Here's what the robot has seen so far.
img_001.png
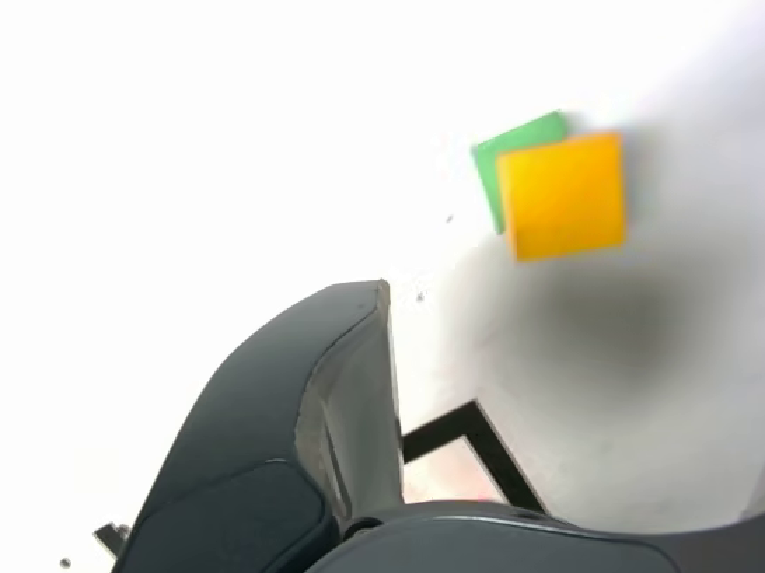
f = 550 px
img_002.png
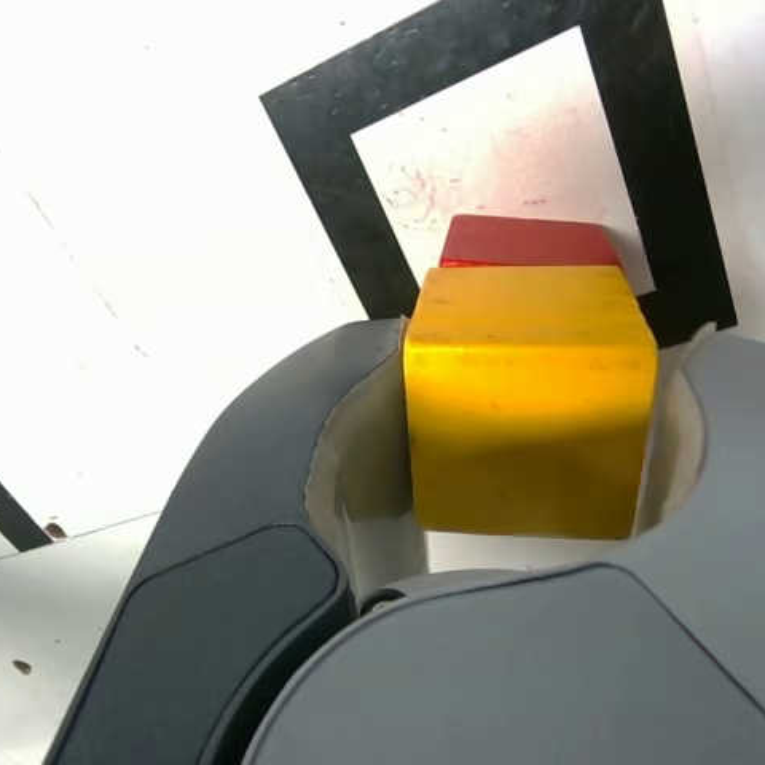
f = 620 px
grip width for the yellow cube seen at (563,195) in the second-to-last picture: 0.046 metres
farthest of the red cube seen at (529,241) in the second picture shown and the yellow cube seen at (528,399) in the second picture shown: The red cube
